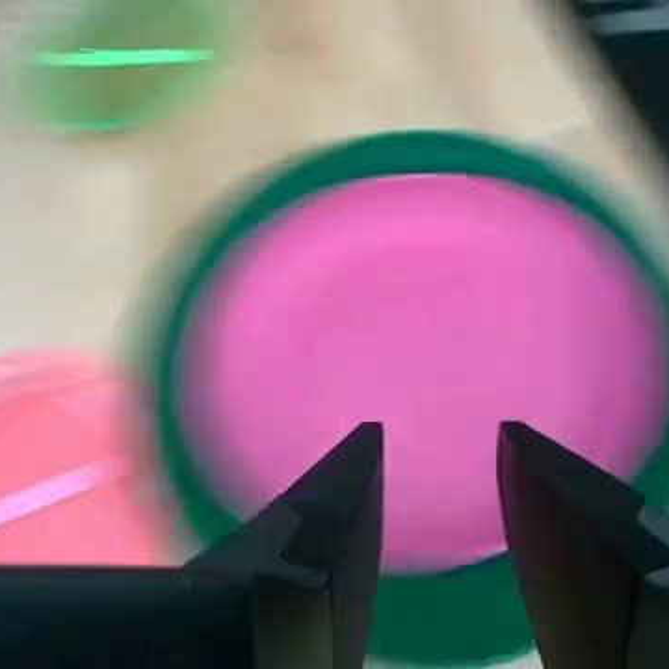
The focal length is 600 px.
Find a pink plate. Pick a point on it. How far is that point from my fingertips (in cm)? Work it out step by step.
Where the fingertips would meet: pixel (438, 445), depth ~ 11.0 cm
Pink plate: pixel (433, 307), depth ~ 31.3 cm
Forward = object depth - fingertip depth = 31.3 - 11.0 = 20.3 cm
Right of the fingertips ~ 1.6 cm
Down from the fingertips ~ -3.6 cm
Distance = sqrt(forward**2 + right**2 + down**2) = sqrt(20.3**2 + 1.6**2 + (-3.6)**2) = 20.7 cm
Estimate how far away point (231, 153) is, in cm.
37.6
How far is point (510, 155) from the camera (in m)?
0.309
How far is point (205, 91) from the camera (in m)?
0.400
